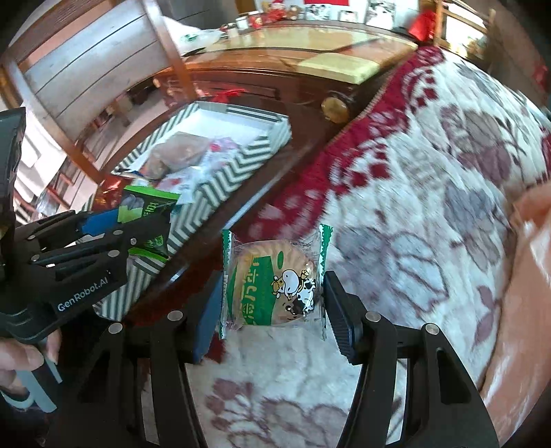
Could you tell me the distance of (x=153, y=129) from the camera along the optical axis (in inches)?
15.93

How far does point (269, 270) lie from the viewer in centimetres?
10.6

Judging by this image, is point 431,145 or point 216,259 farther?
point 431,145

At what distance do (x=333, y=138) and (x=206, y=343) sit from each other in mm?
317

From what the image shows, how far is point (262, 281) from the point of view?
0.342 ft

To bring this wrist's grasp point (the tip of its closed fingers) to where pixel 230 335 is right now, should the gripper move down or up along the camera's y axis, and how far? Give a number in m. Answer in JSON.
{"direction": "down", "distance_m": 0.065}

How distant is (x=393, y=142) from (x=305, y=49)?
491mm

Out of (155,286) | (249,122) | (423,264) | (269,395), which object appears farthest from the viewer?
(249,122)

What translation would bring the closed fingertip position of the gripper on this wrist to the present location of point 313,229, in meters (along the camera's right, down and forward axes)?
(0.040, -0.032, 0.083)

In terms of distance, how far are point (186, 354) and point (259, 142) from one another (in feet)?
0.73

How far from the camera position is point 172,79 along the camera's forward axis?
932mm

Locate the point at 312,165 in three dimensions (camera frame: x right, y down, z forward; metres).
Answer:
(0.053, -0.081, 0.275)

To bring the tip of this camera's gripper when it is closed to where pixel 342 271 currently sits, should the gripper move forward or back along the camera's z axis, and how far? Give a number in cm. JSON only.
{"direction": "forward", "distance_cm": 4.9}

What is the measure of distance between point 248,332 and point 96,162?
2.03 meters

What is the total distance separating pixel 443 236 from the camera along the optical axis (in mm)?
178

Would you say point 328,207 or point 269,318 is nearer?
point 269,318

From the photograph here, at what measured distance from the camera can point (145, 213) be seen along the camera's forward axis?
0.470ft

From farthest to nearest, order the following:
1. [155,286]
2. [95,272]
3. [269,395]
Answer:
[155,286] → [269,395] → [95,272]

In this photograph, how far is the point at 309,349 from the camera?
0.16 meters

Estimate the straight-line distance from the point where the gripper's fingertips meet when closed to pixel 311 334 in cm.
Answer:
7.3

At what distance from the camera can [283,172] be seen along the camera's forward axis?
0.833 ft

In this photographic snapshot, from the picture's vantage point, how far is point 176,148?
21.7 centimetres

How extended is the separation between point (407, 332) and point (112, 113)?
309.3cm

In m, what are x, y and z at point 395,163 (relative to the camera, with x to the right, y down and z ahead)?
(0.160, -0.081, 0.236)

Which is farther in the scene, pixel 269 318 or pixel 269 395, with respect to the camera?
pixel 269 395

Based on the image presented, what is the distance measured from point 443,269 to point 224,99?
0.46m

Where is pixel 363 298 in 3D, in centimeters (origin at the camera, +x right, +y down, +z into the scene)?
(7.6, 6.1, 15.9)
